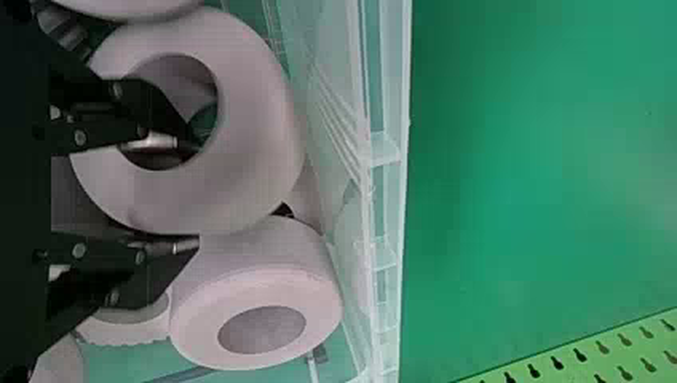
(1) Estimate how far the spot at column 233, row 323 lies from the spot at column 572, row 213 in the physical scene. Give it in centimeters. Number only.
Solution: 39.2
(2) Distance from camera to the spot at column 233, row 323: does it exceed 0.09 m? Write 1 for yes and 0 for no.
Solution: 1
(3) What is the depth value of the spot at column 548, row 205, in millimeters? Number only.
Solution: 379
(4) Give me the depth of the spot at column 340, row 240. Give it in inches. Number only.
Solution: 6.7
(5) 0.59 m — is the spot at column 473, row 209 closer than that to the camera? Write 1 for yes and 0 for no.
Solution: 1
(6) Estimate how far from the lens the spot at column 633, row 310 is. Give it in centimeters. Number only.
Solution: 65.3
